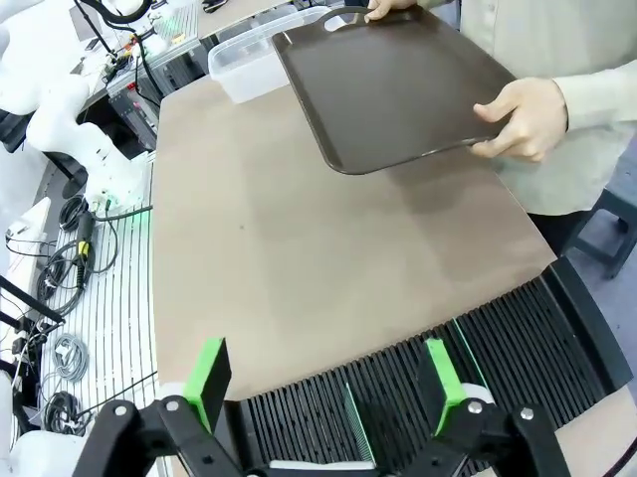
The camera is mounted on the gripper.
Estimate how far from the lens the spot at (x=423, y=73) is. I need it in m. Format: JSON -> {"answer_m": 0.45}
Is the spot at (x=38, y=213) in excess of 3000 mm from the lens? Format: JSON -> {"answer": false}
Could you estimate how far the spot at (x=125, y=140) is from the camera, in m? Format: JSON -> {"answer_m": 2.52}
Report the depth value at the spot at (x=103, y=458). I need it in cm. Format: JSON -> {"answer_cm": 7}
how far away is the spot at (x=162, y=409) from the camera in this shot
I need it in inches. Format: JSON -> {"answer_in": 4}
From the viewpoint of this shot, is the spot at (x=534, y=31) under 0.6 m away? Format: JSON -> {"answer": true}
